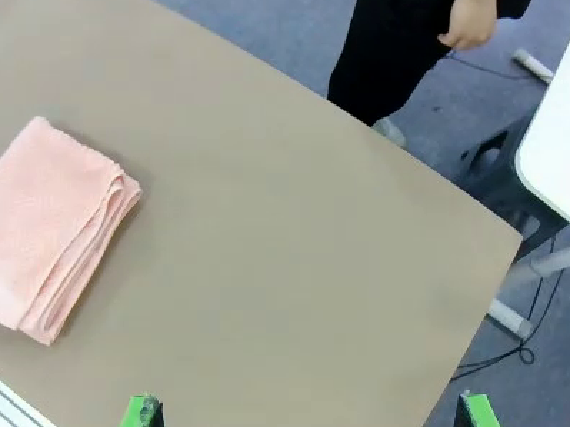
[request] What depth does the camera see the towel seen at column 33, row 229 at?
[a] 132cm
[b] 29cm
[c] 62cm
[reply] [c] 62cm
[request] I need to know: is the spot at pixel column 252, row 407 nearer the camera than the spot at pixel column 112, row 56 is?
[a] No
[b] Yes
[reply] [b] Yes
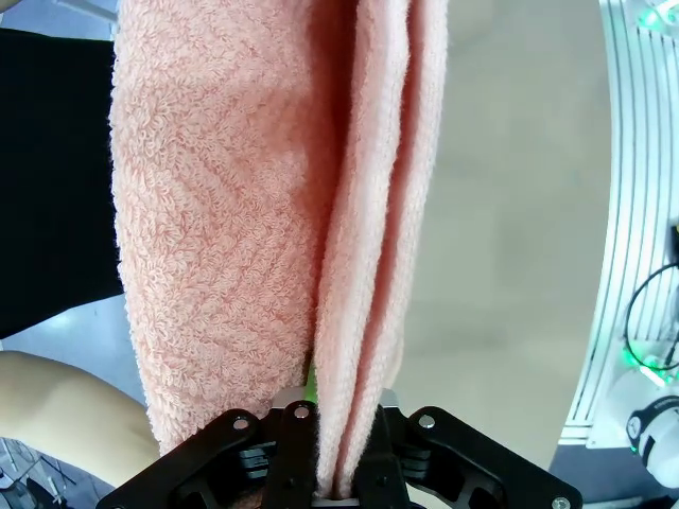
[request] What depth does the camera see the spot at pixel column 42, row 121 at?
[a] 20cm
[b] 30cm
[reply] [b] 30cm
